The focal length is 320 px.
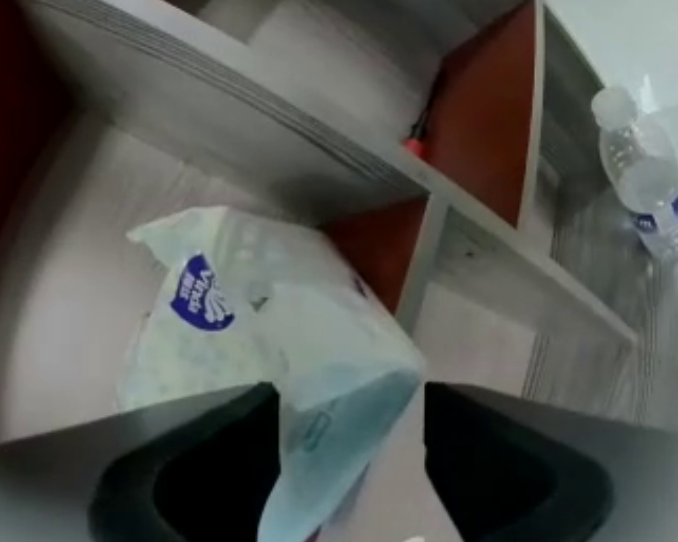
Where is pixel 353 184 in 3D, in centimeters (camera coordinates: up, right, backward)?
(4.3, 0.7, -15.2)

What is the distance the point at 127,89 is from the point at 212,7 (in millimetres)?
148

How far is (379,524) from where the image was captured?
285 millimetres

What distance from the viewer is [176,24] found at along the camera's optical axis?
0.272ft

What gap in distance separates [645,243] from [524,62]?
0.800 ft

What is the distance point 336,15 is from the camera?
0.824ft

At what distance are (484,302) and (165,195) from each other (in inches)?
11.74

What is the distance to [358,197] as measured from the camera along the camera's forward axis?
0.164 meters

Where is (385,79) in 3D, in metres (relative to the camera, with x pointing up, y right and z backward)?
(0.188, 0.044, -0.276)

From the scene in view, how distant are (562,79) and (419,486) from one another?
1.547ft

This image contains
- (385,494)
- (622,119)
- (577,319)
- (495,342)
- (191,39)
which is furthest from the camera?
(495,342)

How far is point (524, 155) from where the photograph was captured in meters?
0.169

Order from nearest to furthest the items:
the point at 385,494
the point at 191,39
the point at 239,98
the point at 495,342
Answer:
the point at 191,39 < the point at 239,98 < the point at 385,494 < the point at 495,342

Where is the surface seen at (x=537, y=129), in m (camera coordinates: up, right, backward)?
(0.091, 0.131, -0.174)

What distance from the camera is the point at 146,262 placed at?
0.199m

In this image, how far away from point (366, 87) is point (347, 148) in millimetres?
190

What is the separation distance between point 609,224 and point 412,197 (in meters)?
0.370

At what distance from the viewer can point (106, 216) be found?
0.610 ft

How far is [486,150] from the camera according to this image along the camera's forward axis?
0.200 metres

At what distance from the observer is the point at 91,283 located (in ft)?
0.603

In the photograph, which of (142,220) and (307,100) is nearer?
(307,100)

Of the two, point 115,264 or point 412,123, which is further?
point 412,123

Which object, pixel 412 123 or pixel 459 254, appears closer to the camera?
pixel 459 254
